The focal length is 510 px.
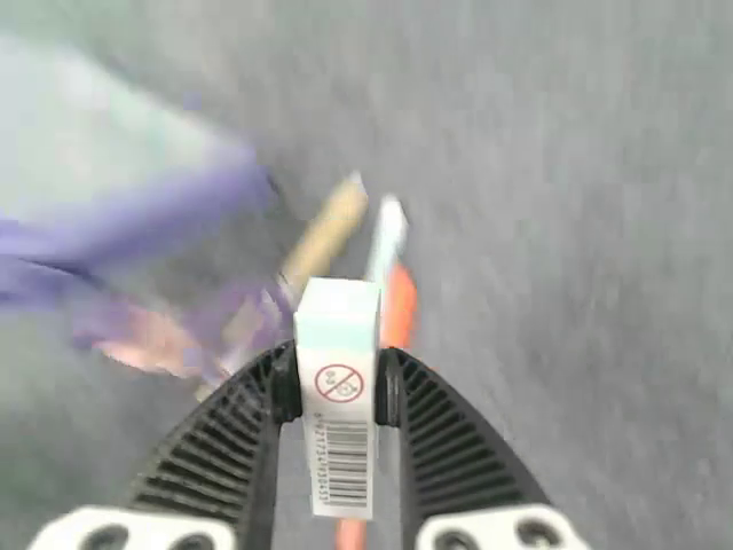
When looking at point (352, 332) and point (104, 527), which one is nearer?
point (104, 527)

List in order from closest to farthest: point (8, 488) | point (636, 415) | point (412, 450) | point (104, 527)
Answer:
point (104, 527)
point (412, 450)
point (8, 488)
point (636, 415)

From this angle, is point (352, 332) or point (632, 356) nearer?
point (352, 332)

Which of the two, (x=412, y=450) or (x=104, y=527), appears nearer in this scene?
(x=104, y=527)

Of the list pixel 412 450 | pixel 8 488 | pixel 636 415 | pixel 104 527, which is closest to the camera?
pixel 104 527

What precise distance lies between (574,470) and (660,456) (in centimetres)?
5.0

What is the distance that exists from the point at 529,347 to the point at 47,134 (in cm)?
29.4

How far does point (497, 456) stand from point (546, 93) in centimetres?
28.3

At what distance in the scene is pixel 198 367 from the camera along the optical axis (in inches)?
10.77

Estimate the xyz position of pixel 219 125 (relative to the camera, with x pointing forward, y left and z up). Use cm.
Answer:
(29.8, 9.1, 8.6)

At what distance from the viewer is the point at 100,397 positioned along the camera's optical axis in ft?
0.877

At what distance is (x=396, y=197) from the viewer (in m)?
0.301

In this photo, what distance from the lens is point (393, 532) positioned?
266 mm

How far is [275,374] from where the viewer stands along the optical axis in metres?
0.114

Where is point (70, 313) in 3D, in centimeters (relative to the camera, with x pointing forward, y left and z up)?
(27.3, 16.2, -2.0)

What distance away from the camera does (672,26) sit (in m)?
0.334

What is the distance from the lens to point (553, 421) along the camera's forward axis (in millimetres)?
285

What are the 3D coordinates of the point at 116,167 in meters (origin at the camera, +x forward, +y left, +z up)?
(0.287, 0.145, 0.060)

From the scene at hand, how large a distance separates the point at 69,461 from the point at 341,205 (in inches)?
7.57

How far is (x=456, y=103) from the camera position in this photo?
1.030 feet

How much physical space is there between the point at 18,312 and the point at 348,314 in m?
0.242

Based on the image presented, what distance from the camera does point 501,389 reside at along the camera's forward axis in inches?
11.27

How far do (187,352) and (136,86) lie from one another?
15.5cm
